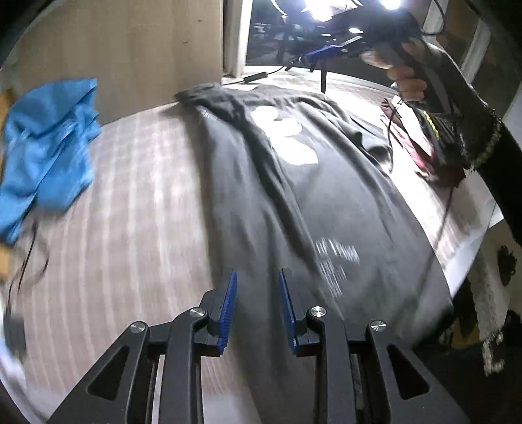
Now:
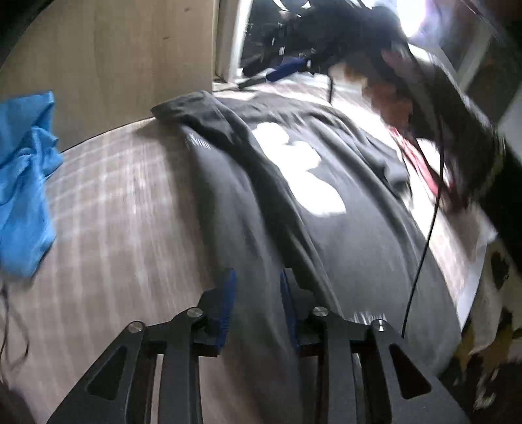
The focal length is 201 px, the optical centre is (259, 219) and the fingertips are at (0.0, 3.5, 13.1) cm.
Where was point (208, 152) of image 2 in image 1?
[215, 123]
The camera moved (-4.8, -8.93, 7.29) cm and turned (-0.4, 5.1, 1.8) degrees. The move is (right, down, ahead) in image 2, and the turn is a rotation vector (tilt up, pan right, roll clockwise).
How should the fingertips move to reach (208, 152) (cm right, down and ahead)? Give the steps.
Same point in image 1: (215, 123)
Lens distortion: too large to triangulate
Depth ≈ 24.4 cm
Right of the camera ≈ -6.6 cm
Down from the camera ≈ -8.6 cm
Offset = (right, down, depth) − fingertips = (-6.6, -8.6, 24.4) − (0.0, 3.5, 13.1) = (-6.6, -12.1, 11.3) cm
Between the fingers? no
